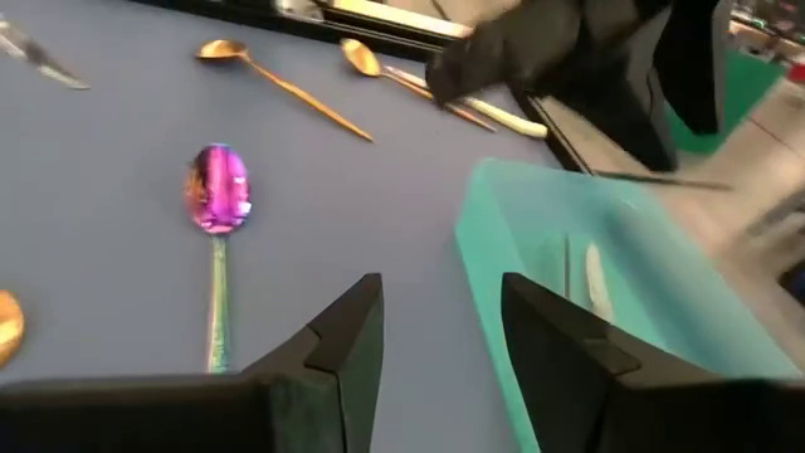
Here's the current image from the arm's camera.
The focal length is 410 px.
(1) Work out how far the gripper fingertips are from the purple spoon @ (x=216, y=189).
Solution: 216 mm.
